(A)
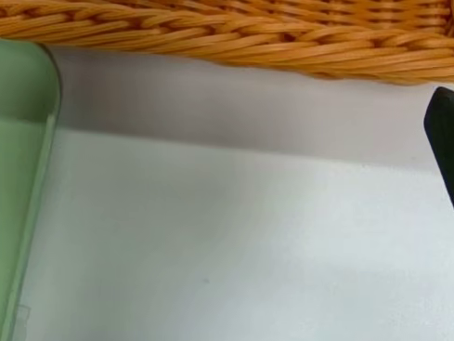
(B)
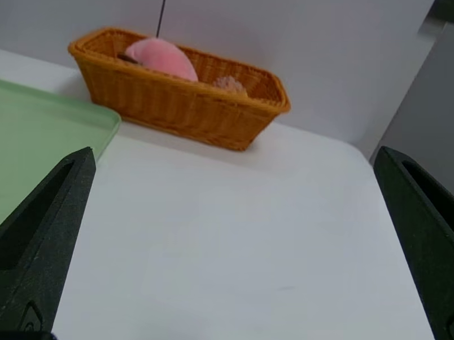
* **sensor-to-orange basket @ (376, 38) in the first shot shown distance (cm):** 20
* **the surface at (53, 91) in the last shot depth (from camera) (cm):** 50
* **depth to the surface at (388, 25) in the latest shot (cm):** 61
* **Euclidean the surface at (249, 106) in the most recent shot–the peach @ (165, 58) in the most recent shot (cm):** 13
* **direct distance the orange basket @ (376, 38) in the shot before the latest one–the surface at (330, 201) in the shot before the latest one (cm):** 10
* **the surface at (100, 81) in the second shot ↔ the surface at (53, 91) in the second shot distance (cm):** 9
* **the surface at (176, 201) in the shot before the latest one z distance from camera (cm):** 28
